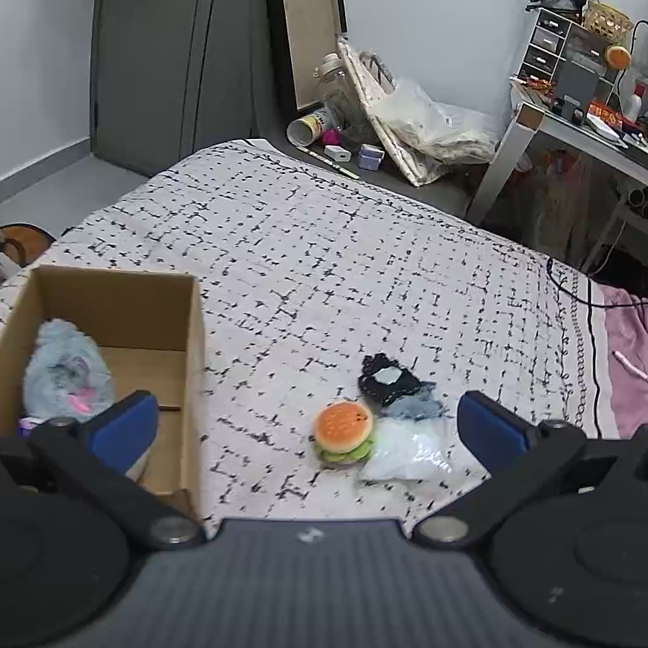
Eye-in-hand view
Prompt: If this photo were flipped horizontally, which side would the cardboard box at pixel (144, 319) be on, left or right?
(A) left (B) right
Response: (B)

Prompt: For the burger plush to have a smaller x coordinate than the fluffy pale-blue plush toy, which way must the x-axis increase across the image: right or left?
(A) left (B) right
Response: (A)

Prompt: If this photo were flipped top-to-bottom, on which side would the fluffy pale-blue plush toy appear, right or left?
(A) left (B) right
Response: (A)

